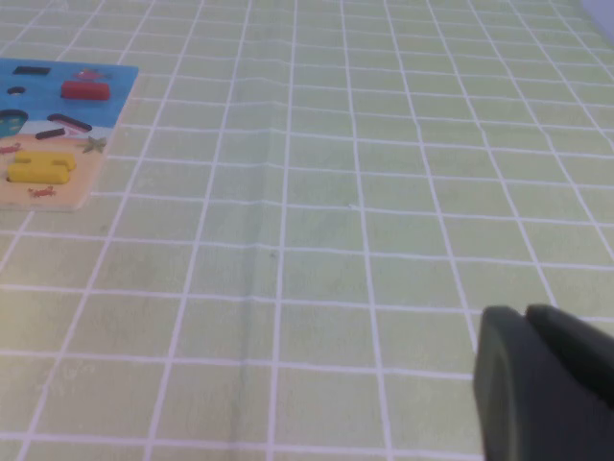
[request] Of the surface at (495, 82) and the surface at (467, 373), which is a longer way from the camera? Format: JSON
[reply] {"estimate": "surface at (495, 82)"}
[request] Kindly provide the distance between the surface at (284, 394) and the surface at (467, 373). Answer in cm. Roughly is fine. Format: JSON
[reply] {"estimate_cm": 9}
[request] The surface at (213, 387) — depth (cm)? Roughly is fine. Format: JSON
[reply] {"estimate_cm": 27}
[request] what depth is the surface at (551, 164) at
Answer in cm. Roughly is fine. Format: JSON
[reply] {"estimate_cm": 43}
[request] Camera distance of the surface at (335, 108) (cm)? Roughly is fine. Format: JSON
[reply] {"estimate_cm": 47}
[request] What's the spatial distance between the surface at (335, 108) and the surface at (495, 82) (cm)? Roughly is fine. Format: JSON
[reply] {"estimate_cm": 16}
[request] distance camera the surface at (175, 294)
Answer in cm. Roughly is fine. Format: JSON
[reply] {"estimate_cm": 31}
